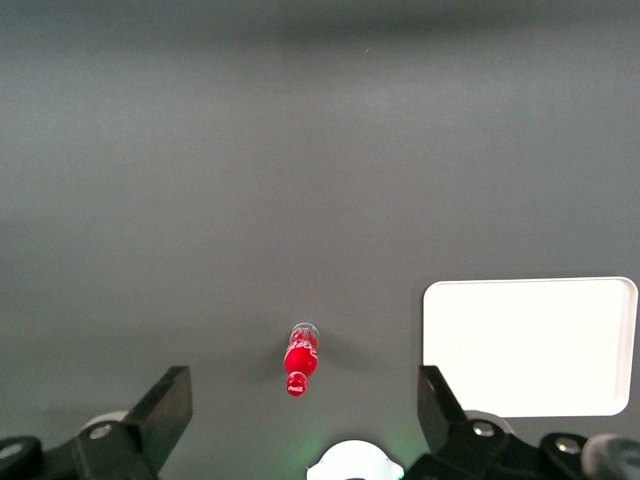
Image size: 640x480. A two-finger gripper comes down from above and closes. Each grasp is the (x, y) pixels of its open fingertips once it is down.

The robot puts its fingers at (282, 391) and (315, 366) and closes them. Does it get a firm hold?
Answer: Yes

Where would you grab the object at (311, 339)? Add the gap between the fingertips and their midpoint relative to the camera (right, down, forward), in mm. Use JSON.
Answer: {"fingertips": [[278, 385], [316, 369]], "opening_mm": 62, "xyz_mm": [-39, 201, 562]}

